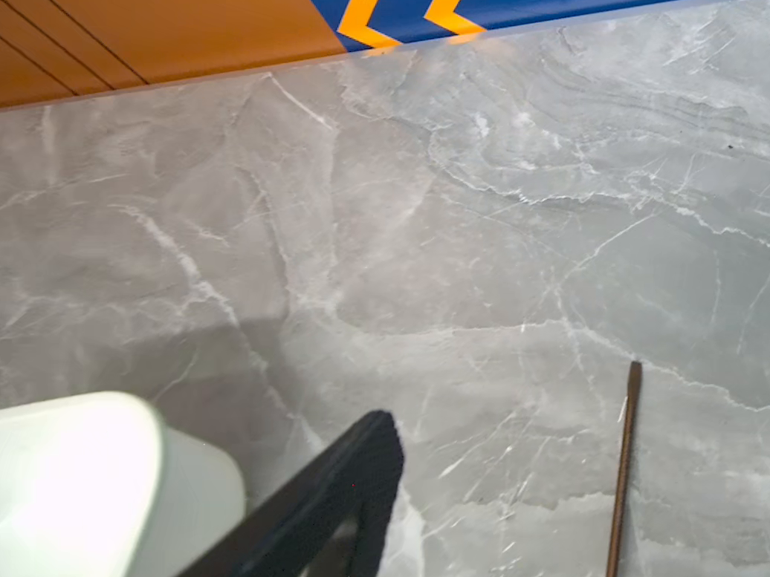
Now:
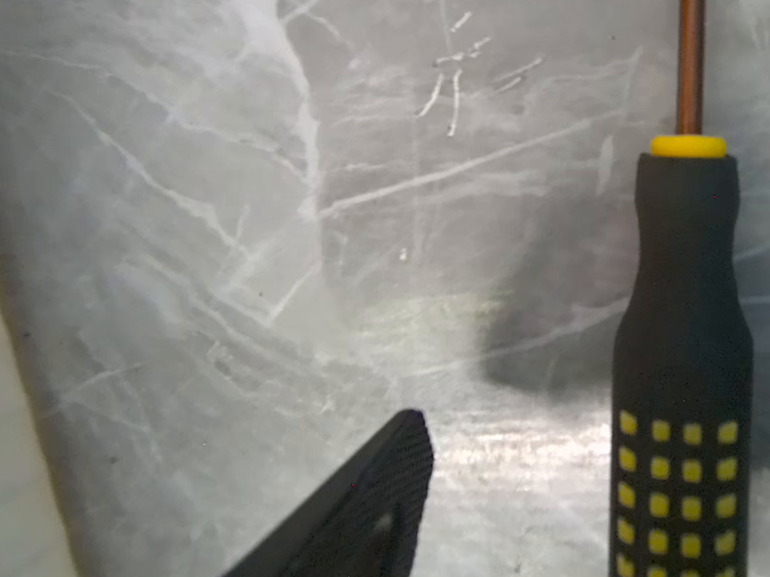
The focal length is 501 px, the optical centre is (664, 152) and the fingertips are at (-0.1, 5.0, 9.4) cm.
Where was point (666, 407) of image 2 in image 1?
out of view
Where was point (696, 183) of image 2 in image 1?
out of view
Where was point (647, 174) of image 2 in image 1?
out of view
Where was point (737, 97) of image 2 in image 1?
out of view
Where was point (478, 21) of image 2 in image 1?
[516, 547]
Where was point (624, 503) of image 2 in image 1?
out of view
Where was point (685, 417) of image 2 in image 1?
out of view
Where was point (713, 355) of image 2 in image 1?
out of view
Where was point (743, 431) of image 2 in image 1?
out of view
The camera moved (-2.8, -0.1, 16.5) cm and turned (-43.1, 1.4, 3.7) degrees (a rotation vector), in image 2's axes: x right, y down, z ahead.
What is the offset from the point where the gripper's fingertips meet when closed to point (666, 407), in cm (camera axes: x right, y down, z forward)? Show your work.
Match in image 1: out of view, so can't triangulate
Estimated depth ≈ 8.1 cm
Right of the camera ≈ 0.0 cm
Down from the camera ≈ 3.9 cm
Offset = (right, down, depth) - fingertips = (0.0, 3.9, 8.1) - (-0.1, 5.0, 9.4) = (0.1, -1.1, -1.3) cm
Is that point where the fingertips would close? maybe
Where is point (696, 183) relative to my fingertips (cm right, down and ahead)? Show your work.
Match in image 1: out of view, so can't triangulate
Estimated depth ≈ 8.6 cm
Right of the camera = (x - centre x) · depth / focal length = (696 - 664) · 8.6 / 501 = 0.5 cm
Down from the camera = (y - centre y) · depth / focal length = (183 - 152) · 8.6 / 501 = 0.5 cm
Offset = (right, down, depth) - fingertips = (0.5, 0.5, 8.6) - (-0.1, 5.0, 9.4) = (0.6, -4.5, -0.8) cm
Is that point where the fingertips would close? no
